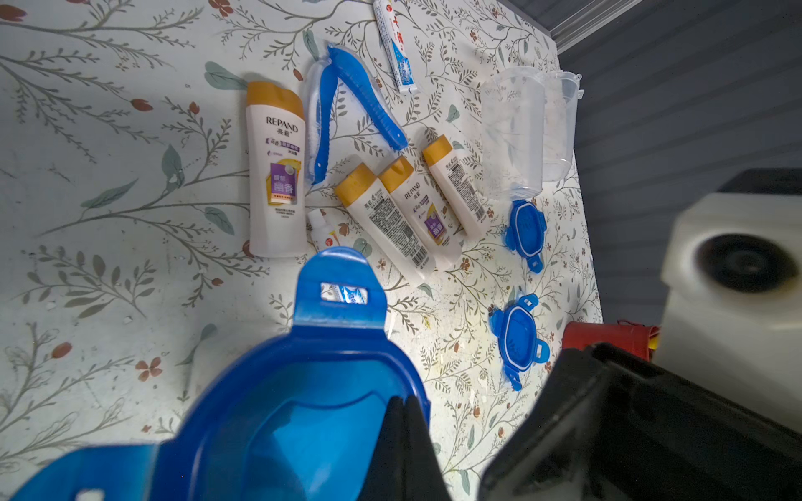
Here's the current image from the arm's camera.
Estimate the distance between the fingertips and the cream bottle @ (447, 168).
A. 527 mm
B. 261 mm
C. 1063 mm
Answer: B. 261 mm
how much do i slide the jaws over and up or down so they're lined up on the toothpaste tube @ (402, 67)
A. right: 3 mm, then up: 117 mm
B. right: 3 mm, then down: 117 mm
Answer: A. right: 3 mm, then up: 117 mm
I need to know whether the blue lid @ (513, 327) is less than 140 mm from the hand's fingertips.
A. Yes
B. No
Answer: B. No
